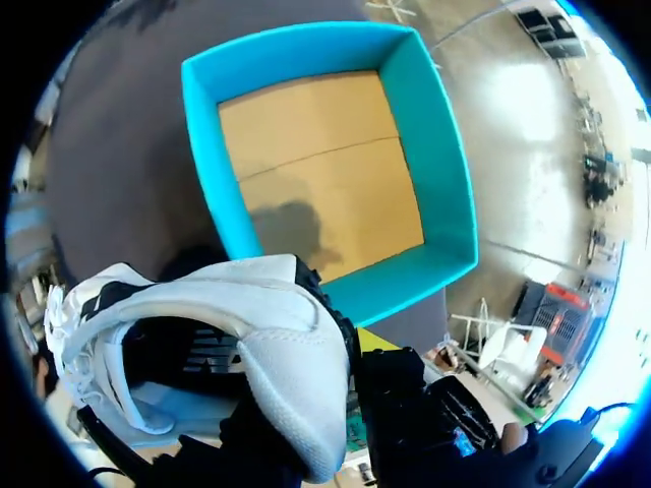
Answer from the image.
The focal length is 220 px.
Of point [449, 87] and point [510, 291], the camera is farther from point [510, 291].
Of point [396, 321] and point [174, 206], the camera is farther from point [396, 321].
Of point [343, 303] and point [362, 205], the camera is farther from point [362, 205].
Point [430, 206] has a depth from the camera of 34 cm.
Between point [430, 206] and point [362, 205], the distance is 12 cm.
